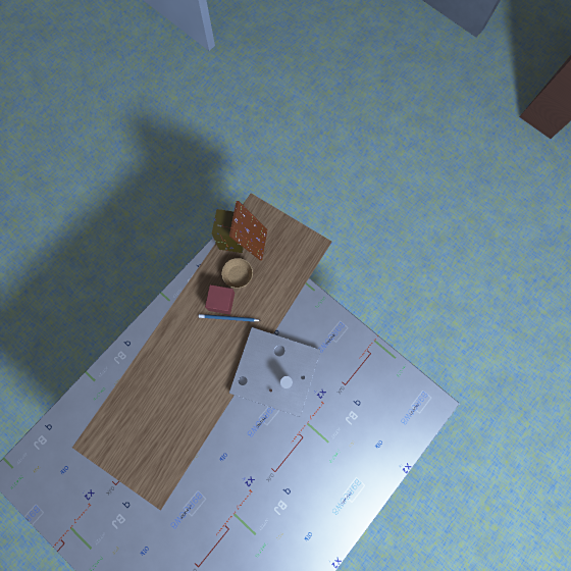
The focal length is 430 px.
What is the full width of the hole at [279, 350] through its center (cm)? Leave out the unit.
2
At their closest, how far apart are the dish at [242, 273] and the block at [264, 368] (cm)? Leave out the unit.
9
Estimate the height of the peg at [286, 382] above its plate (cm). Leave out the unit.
5
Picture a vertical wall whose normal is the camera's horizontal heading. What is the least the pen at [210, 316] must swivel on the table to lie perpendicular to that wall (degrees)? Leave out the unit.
89
